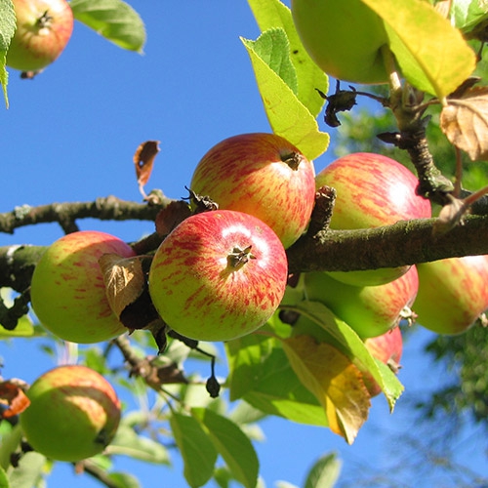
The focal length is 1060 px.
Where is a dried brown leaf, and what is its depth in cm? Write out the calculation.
Location: (122, 280)
Opposite edges: (116, 254), (119, 317)
Apparent size = sqrt((119 - 116)^2 + (317 - 254)^2) = 63 px
Physical size: about 2.8 cm
Distance = focal length * physical size / apparent size = 1060 * 2.8 / 63 = 47.1 cm
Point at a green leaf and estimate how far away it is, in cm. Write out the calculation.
Location: (285, 103)
Opposite edges: (247, 39), (315, 157)
Apparent size = sqrt((315 - 247)^2 + (157 - 39)^2) = 136 px
Physical size: about 6.5 cm
Distance = focal length * physical size / apparent size = 1060 * 6.5 / 136 = 50.7 cm
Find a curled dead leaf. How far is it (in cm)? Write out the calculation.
Location: (331, 383)
Opposite edges: (297, 336), (361, 426)
Apparent size = sqrt((361 - 297)^2 + (426 - 336)^2) = 110 px
Physical size: about 6.1 cm
Distance = focal length * physical size / apparent size = 1060 * 6.1 / 110 = 58.8 cm
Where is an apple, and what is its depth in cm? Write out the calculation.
Location: (219, 275)
Opposite edges: (156, 308), (280, 242)
Apparent size = sqrt((280 - 156)^2 + (308 - 242)^2) = 140 px
Physical size: about 5.9 cm
Distance = focal length * physical size / apparent size = 1060 * 5.9 / 140 = 44.7 cm
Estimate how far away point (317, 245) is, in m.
0.503
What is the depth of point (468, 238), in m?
0.438
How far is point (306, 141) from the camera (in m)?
0.526
